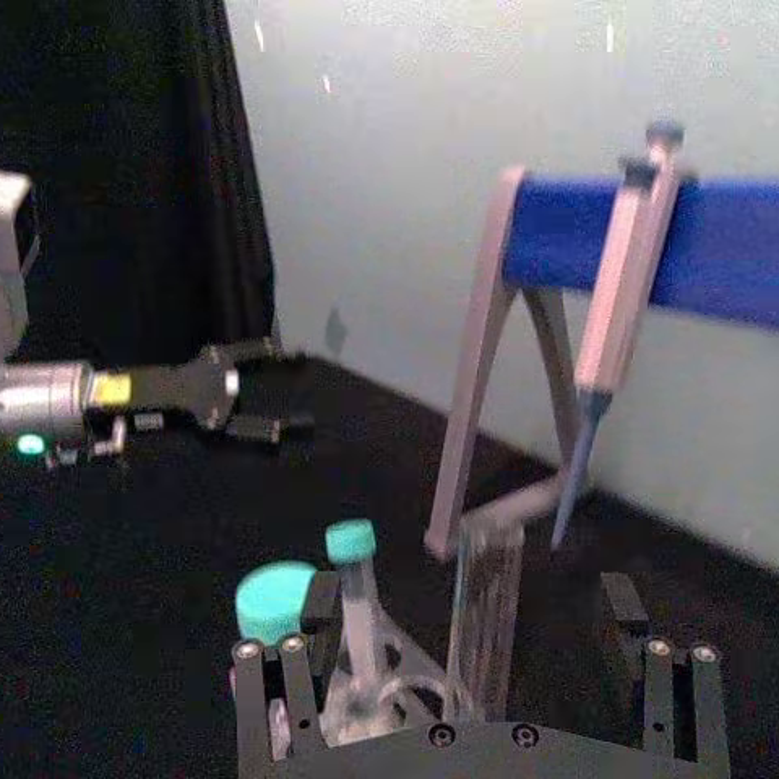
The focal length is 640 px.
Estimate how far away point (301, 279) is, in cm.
98.4
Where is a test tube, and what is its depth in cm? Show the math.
Location: (486, 596)
Endpoints: (453, 617), (513, 623)
Apparent span = √((513 − 453)² + (623 − 617)²) = 60 px
Actual span ≈ 1.7 cm
Distance = focal length × actual span ÷ apparent span = 640 × 1.7 ÷ 60 = 18.1 cm
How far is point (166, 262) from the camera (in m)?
1.008
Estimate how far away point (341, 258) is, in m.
0.866
